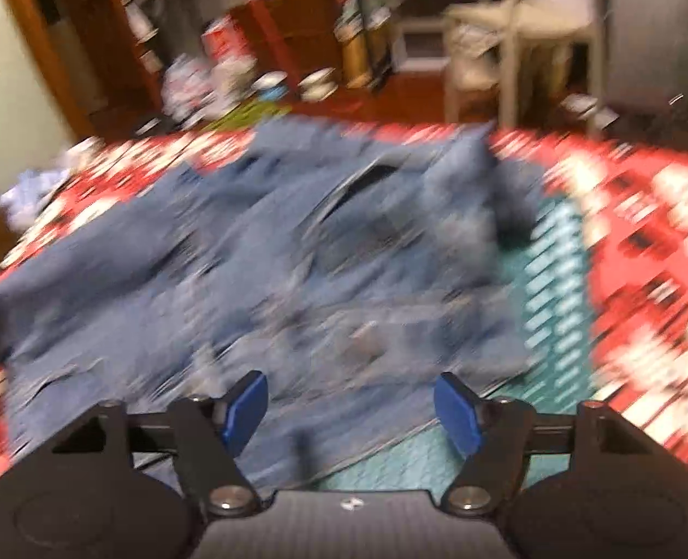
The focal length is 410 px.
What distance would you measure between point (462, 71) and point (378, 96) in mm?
374

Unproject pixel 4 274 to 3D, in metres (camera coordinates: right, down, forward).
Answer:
(-0.431, -0.007, 0.380)

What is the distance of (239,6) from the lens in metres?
1.53

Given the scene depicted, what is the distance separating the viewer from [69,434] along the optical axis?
67 millimetres

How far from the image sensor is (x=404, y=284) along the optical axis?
22.8 centimetres

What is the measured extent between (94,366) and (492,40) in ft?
5.57

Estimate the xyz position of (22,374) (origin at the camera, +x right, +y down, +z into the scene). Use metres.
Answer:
(-0.269, 0.079, 0.254)

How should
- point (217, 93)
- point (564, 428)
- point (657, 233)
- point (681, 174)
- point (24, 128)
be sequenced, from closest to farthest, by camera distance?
1. point (564, 428)
2. point (657, 233)
3. point (681, 174)
4. point (24, 128)
5. point (217, 93)

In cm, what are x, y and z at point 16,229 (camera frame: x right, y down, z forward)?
(-113.1, -17.3, 105.4)

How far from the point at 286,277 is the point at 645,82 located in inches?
64.30

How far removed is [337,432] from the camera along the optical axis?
0.19 metres

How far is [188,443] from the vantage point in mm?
73

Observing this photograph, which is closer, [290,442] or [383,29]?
[290,442]

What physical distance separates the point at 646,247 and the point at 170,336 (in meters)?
0.34

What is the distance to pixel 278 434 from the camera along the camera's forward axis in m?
0.20

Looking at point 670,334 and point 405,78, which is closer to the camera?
point 670,334

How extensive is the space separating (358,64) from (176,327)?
1.67 meters

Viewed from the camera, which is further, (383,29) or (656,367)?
(383,29)

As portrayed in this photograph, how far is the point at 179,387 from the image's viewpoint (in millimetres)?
221

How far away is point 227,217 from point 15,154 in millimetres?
1681

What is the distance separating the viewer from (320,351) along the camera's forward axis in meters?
0.22

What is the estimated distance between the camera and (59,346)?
0.26 metres

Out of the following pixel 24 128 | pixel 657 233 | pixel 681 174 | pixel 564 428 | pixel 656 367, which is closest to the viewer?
pixel 564 428
